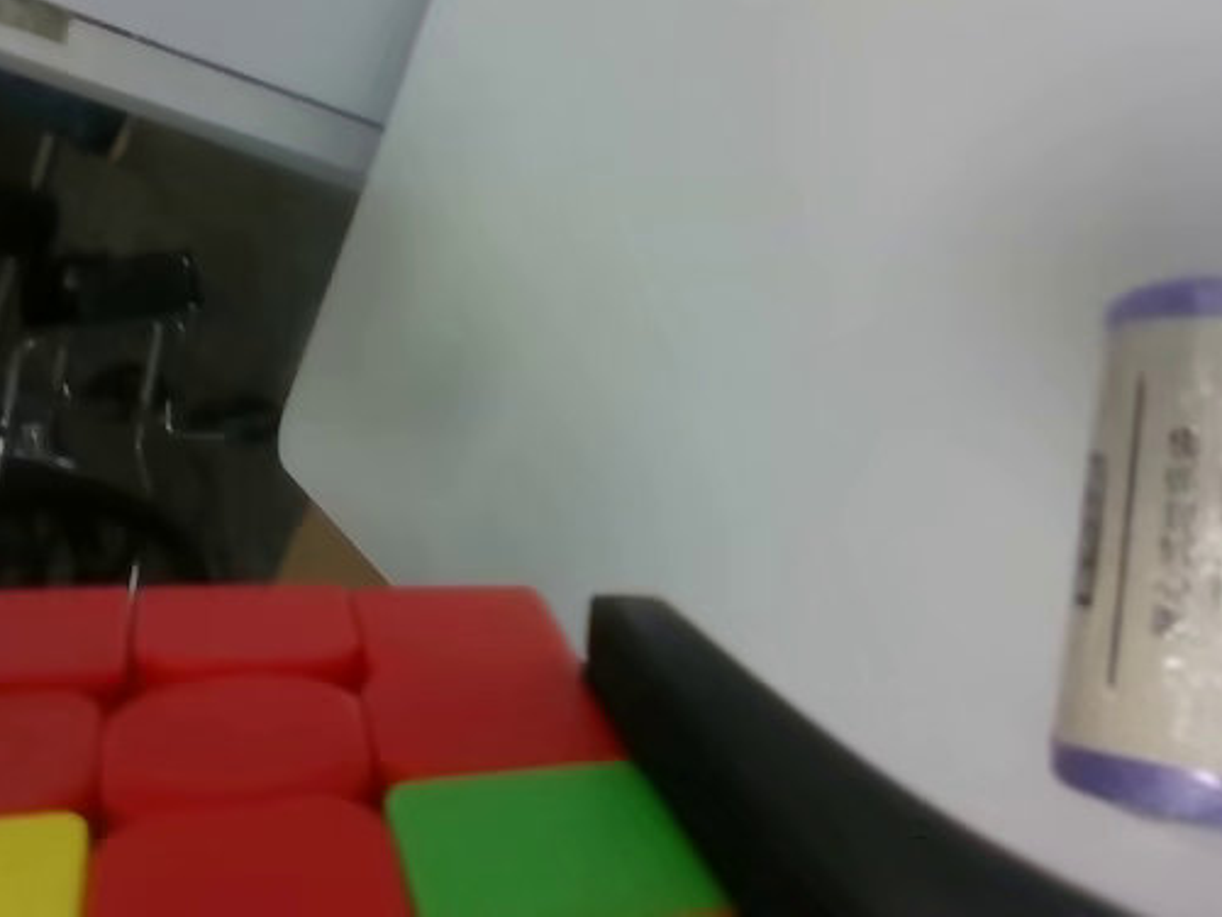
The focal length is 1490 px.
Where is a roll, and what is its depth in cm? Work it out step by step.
Location: (1157, 549)
Opposite edges: (1145, 286), (1145, 815)
Apparent size = 815 - 286 = 529 px
True size: about 12.5 cm
Distance = focal length * true size / apparent size = 1490 * 12.5 / 529 = 35.2 cm
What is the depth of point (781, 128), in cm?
55.3
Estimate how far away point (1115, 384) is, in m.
0.370
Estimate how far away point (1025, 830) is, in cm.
40.0
